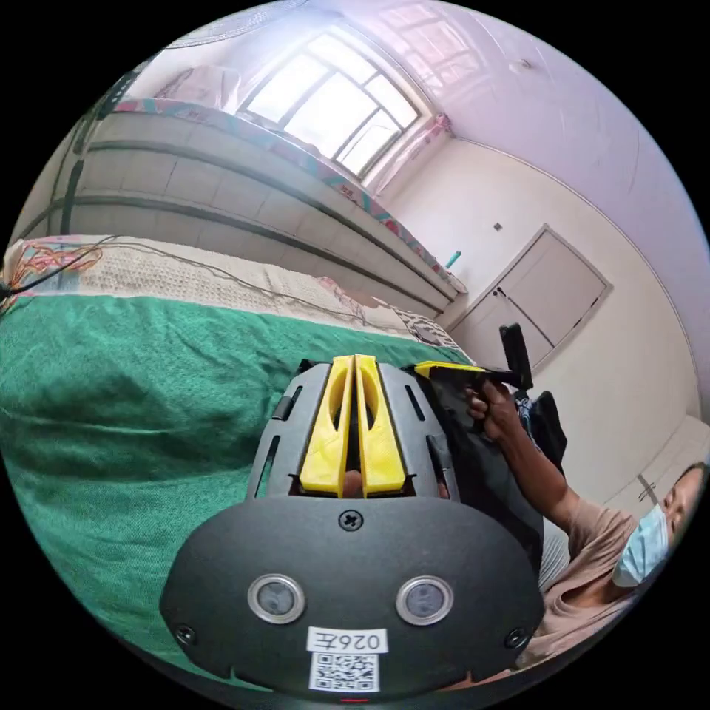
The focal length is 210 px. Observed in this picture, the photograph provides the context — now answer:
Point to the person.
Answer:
[592,540]

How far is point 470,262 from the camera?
235.7 cm

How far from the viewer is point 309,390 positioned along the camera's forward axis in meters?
0.094

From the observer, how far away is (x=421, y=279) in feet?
6.163

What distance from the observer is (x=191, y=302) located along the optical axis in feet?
0.786

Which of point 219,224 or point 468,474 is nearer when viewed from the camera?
point 468,474

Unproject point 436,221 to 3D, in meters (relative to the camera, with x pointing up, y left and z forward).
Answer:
(2.084, -1.189, 2.567)

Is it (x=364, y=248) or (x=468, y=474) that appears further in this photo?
(x=364, y=248)

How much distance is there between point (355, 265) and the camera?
1362mm

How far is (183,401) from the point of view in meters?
0.157

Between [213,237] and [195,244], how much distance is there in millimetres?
96

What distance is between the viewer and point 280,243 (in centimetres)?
98.6

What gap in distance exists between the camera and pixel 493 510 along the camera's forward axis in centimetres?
30.5

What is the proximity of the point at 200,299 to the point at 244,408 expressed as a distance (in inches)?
8.30

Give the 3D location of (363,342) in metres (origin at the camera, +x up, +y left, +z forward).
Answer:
(0.040, -0.014, 0.444)

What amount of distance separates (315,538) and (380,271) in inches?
65.82

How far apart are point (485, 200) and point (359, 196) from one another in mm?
2504

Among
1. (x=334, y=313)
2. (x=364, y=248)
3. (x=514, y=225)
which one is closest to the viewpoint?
(x=334, y=313)
